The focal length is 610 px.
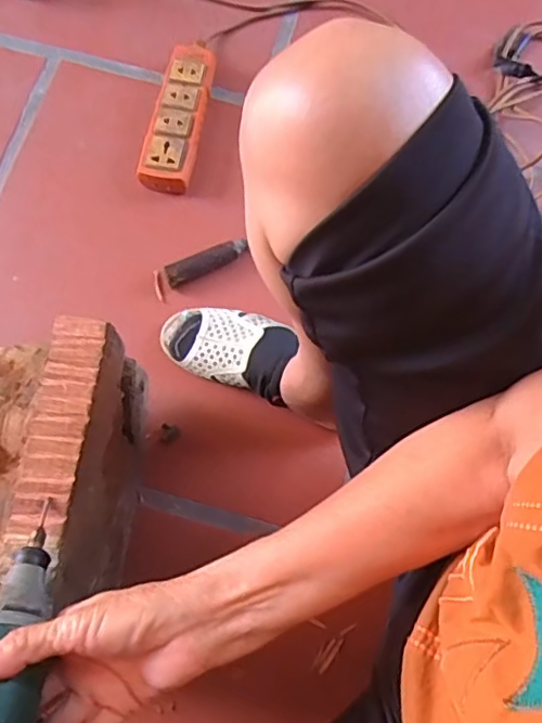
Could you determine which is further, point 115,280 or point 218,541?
point 115,280

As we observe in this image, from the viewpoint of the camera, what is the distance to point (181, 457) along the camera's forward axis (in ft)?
2.191

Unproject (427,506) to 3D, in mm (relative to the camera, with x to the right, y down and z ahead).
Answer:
(91, 84, 352)

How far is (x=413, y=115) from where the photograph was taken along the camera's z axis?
26.2cm

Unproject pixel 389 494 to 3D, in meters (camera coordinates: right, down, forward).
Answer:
(0.070, 0.079, 0.358)

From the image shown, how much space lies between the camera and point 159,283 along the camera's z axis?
2.391 feet

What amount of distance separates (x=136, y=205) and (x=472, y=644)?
0.631 meters

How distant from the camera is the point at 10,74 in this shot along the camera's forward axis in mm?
804

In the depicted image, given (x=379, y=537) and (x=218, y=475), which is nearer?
(x=379, y=537)

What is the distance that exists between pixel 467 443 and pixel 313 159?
7.35 inches

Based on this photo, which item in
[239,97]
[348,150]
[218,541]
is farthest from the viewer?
[239,97]

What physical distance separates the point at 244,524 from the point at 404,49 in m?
0.501

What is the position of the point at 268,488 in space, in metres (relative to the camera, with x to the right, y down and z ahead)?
(-0.003, 0.138, 0.659)

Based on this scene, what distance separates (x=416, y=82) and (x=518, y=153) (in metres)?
0.591

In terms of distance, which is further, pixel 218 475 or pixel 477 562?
pixel 218 475

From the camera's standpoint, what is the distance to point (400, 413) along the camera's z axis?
1.230ft

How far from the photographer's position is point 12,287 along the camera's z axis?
2.380 feet

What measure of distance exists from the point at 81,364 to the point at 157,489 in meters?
0.237

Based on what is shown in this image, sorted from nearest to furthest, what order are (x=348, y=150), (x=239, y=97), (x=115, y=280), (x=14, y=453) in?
(x=348, y=150)
(x=14, y=453)
(x=115, y=280)
(x=239, y=97)

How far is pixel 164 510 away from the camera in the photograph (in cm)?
66.1

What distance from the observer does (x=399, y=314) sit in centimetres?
30.7

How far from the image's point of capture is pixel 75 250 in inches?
29.38
